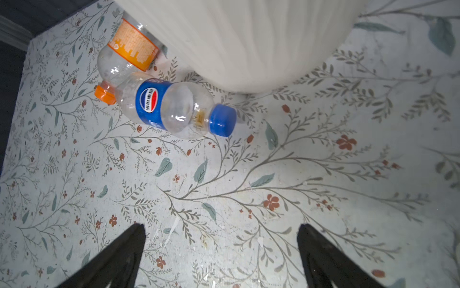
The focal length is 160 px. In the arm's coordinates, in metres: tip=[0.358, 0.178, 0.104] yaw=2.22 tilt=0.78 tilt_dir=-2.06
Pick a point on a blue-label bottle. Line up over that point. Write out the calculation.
Blue-label bottle: at (171, 110)
Spot straight below the gripper: (252, 207)
Error right in the image ≈ -0.066 m
Error up in the image ≈ 0.094 m
Image right, in the arm's axes = (cos(yaw), sin(yaw)) = (cos(2.22), sin(2.22)) = (-0.605, 0.797)
Image up, in the arm's axes = (-sin(yaw), cos(yaw)) = (-0.797, -0.605)
Move = error right × image right + error up × image up = -0.066 × (-0.605, 0.797) + 0.094 × (-0.797, -0.605) = (-0.035, -0.109) m
Target = tip + move = (0.358, 0.178) + (-0.035, -0.109) = (0.323, 0.069) m
Distance to move = √((-0.035)² + (-0.109)²) = 0.114 m
Lined up before the move (within 0.02 m)? 0.114 ≥ 0.02, so no
